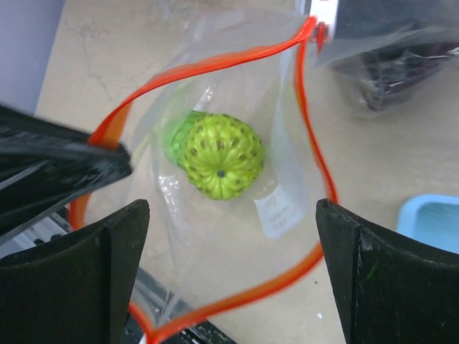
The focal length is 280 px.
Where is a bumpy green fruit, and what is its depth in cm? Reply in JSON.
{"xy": [222, 160], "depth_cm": 23.7}
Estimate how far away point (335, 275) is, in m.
0.122
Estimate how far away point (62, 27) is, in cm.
48.0
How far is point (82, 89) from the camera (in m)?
0.463
